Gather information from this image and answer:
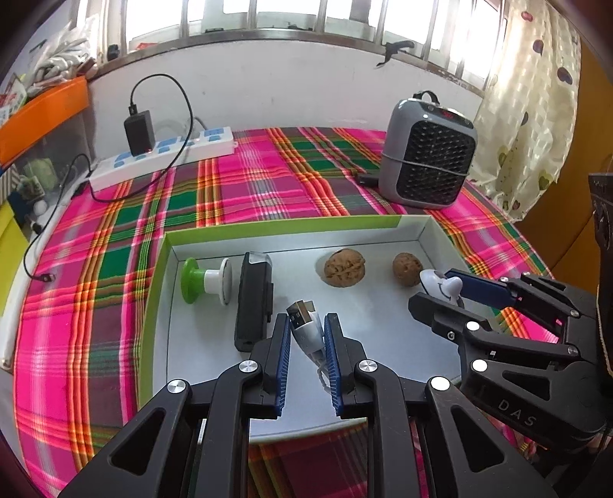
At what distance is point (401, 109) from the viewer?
0.194 meters

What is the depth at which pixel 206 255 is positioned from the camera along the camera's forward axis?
186 millimetres

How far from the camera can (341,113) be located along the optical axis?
0.462 m

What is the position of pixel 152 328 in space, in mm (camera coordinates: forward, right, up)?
(120, -96, -42)

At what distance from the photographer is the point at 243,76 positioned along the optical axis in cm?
35.5

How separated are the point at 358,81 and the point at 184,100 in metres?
0.374

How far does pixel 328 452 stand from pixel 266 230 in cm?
16.4

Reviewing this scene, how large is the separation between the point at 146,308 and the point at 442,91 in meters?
0.739

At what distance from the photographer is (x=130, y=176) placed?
27.1 centimetres

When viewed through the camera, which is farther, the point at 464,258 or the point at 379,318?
the point at 464,258

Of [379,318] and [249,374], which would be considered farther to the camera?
[379,318]

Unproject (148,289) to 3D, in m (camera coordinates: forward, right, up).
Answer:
(0.164, -0.132, -0.024)

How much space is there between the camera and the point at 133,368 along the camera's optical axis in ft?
0.401

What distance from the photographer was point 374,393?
64 millimetres

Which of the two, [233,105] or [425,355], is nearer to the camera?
[425,355]

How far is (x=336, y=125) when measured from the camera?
483 millimetres

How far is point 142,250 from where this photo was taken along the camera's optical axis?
0.621 feet

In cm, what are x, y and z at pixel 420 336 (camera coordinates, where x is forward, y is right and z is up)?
(16.1, 8.8, -5.8)

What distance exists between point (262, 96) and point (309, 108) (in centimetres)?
10.6

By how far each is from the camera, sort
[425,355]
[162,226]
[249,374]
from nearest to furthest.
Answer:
[249,374]
[425,355]
[162,226]

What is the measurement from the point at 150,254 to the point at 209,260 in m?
0.065

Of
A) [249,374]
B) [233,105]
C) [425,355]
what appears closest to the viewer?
[249,374]
